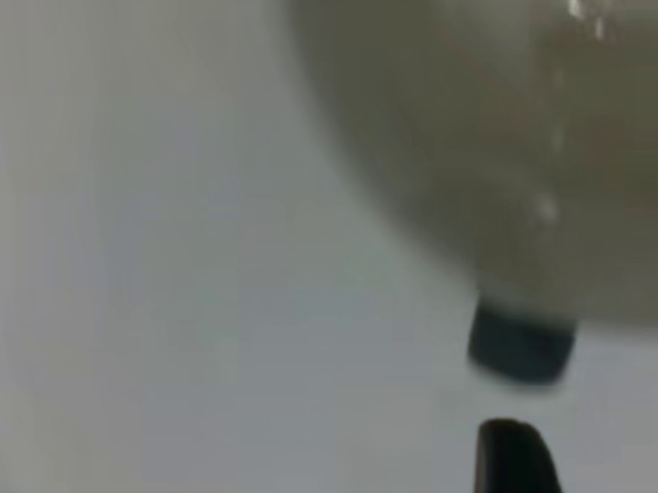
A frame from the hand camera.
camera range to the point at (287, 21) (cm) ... 21
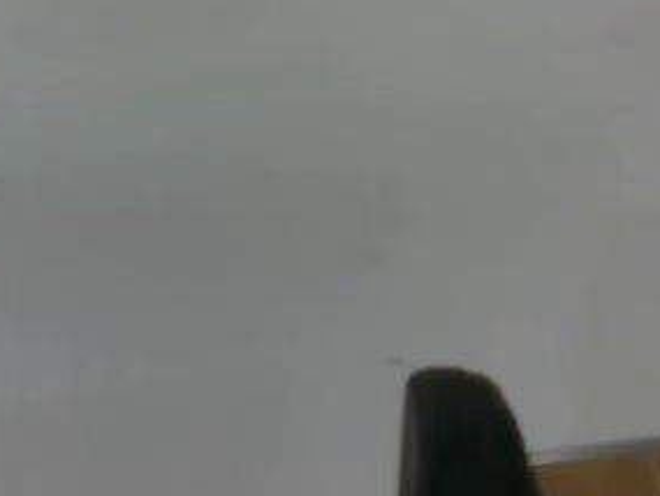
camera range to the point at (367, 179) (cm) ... 50
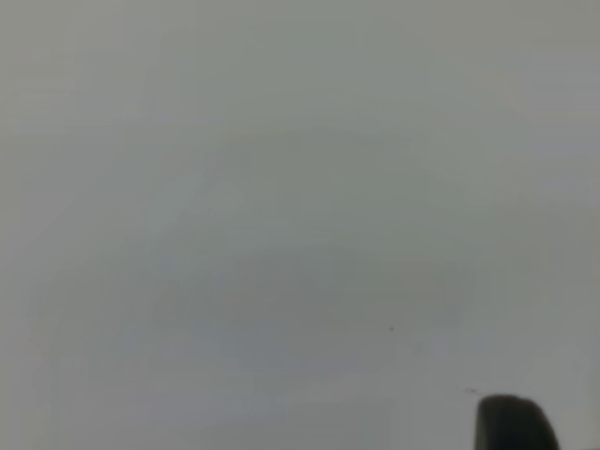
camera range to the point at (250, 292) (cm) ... 49
